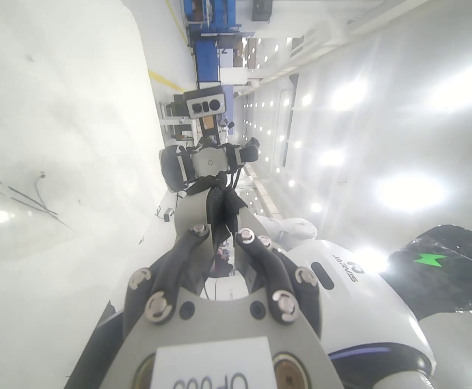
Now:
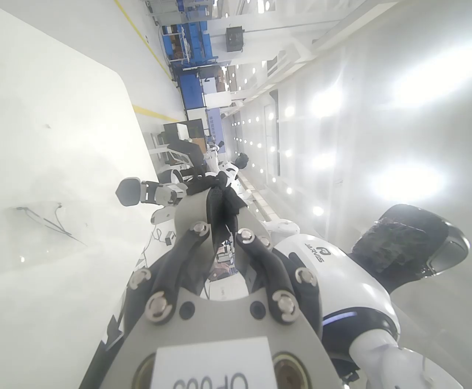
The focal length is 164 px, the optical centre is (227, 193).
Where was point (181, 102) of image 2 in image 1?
[195, 72]
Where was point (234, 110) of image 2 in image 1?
[248, 90]
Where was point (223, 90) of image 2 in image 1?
[240, 65]
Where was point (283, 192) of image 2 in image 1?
[285, 184]
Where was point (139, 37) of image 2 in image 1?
out of view
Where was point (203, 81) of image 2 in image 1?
[221, 52]
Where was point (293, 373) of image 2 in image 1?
on the gripper
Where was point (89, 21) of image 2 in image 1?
out of view
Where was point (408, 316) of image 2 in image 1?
hidden
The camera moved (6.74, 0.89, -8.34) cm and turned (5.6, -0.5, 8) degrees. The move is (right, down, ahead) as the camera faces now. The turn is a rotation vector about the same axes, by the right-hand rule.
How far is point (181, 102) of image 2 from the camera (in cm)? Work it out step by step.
In image 1: (195, 72)
Lens distortion: small
Without the rotation = (195, 72) rotated by (-5.6, 0.5, -8) degrees = (184, 100)
Disparity in x = 184 − 181 = 3 px, too small to triangulate
Estimated depth ≈ 593.7 cm
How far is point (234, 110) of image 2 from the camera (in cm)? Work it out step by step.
In image 1: (248, 90)
Lens distortion: small
Without the rotation = (248, 90) rotated by (-5.6, 0.5, -8) degrees = (236, 109)
Disparity in x = 236 − 234 = 2 px, too small to triangulate
Estimated depth ≈ 745.0 cm
